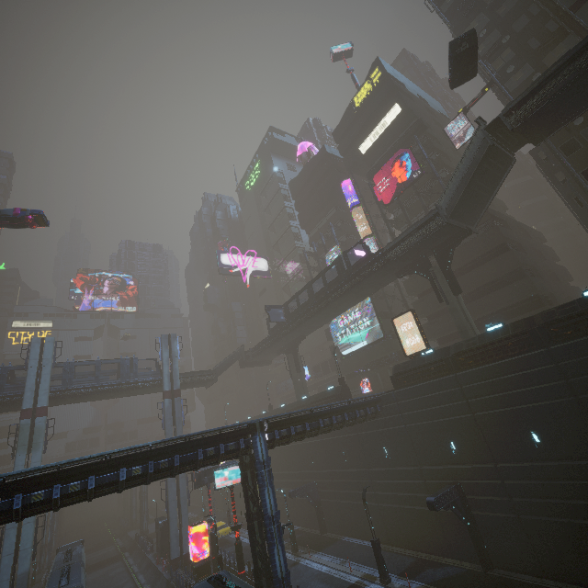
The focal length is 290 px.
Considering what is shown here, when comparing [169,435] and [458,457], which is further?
[169,435]

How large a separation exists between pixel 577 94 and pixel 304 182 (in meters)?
42.6

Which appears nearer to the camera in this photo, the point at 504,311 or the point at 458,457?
the point at 458,457

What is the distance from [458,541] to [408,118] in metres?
45.7

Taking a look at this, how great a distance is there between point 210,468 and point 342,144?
49558 mm

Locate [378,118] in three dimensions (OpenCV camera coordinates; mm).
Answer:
(12251, -25639, 42844)

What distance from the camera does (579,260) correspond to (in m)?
58.2

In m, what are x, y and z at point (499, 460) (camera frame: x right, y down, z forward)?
(13.53, 10.99, 19.38)

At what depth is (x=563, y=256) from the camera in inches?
2335

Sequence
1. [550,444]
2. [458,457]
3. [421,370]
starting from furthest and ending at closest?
[421,370]
[458,457]
[550,444]

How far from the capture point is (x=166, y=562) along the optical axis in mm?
34875

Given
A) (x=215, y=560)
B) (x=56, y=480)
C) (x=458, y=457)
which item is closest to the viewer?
(x=56, y=480)

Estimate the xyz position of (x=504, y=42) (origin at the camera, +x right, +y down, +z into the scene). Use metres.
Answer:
(20.71, -24.68, 28.88)

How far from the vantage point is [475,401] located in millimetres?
20547

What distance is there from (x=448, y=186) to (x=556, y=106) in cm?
755

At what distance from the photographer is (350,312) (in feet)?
148

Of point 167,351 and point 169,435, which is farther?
point 167,351

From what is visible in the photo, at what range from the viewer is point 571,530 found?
1625 cm

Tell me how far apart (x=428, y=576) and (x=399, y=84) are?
54.2 metres

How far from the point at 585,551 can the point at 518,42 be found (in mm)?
40146

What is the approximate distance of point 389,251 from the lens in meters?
28.0

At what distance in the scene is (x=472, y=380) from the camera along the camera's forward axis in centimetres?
2075

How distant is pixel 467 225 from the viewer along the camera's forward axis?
2552 cm
